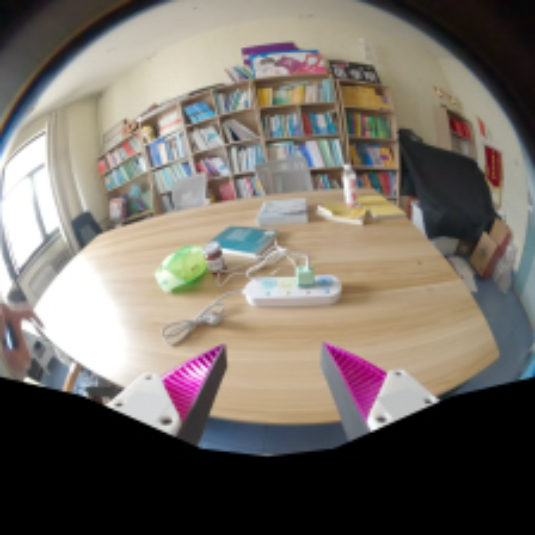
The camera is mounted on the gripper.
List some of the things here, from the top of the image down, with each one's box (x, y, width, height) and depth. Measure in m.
1. wooden bookshelf: [136, 74, 263, 141]; 1.589 m
2. wooden bookshelf: [337, 79, 64, 126]; 1.556 m
3. wooden bookshelf: [98, 131, 64, 91]; 2.026 m
4. gray chair: [256, 155, 57, 38]; 1.608 m
5. clear plastic bottle: [342, 165, 16, 43]; 0.809 m
6. gray chair: [172, 174, 36, 36]; 2.080 m
7. yellow book: [358, 196, 48, 24]; 0.831 m
8. yellow book: [315, 203, 53, 22]; 0.823 m
9. teal book: [213, 227, 64, 31]; 0.735 m
10. green plastic bag: [155, 246, 53, 48]; 0.583 m
11. green charger: [296, 265, 19, 24]; 0.466 m
12. white power strip: [244, 275, 98, 31]; 0.467 m

